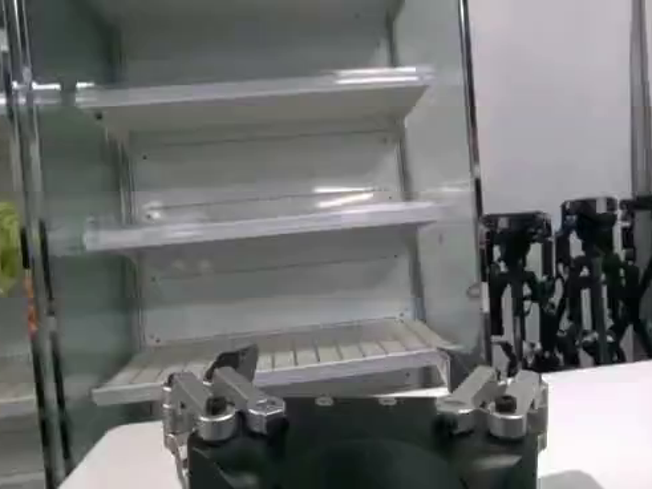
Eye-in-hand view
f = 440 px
foreground pick, pixel x=376, y=283 vs pixel x=558, y=176: pixel x=376, y=283
estimated depth of pixel x=509, y=304: 134 cm
pixel x=272, y=291 camera depth: 142 cm
depth to pixel x=246, y=316: 142 cm
pixel x=20, y=338 range from camera: 133 cm
pixel x=158, y=265 z distance from camera: 138 cm
